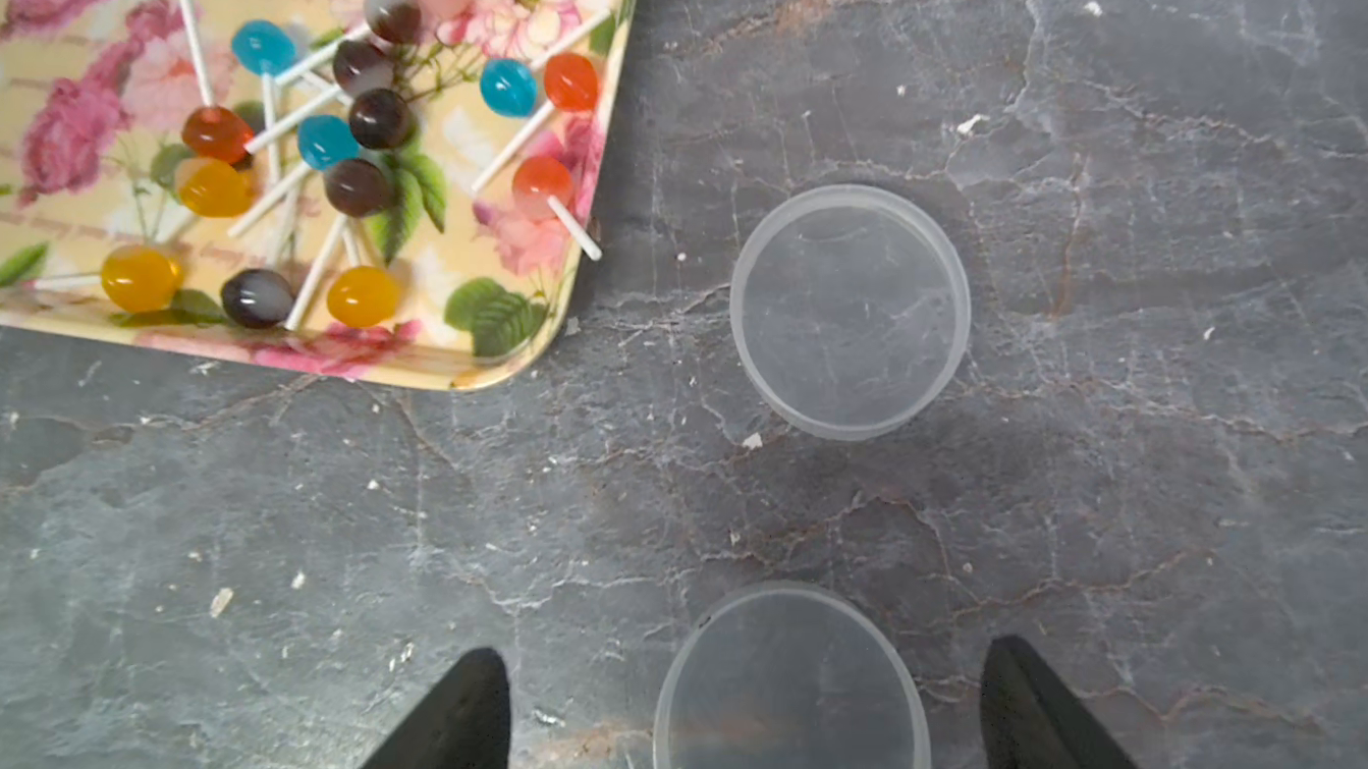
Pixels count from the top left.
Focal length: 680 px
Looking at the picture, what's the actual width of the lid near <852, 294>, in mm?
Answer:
around 56 mm
